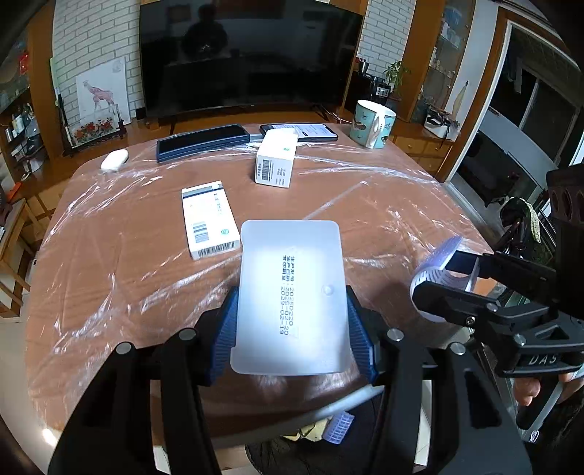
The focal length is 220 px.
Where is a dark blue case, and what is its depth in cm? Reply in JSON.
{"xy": [203, 143], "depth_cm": 30.8}
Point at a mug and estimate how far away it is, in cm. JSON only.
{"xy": [372, 124], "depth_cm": 36.5}
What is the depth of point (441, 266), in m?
0.106
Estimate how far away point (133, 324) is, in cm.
15.0
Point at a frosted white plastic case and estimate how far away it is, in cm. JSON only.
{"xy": [292, 277], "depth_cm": 10.5}
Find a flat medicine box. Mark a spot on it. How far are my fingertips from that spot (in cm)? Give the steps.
Where the fingertips would meet: at (289, 297), depth ~ 13.1 cm
Flat medicine box: at (210, 219), depth ~ 21.6 cm
Forward = object depth - fingertip depth = 21.6 - 13.1 = 8.5 cm
Right of the fingertips ~ -8.0 cm
Down from the fingertips ~ -5.5 cm
Distance = sqrt(forward**2 + right**2 + down**2) = sqrt(8.5**2 + (-8.0)**2 + (-5.5)**2) = 12.9 cm
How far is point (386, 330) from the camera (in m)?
0.077
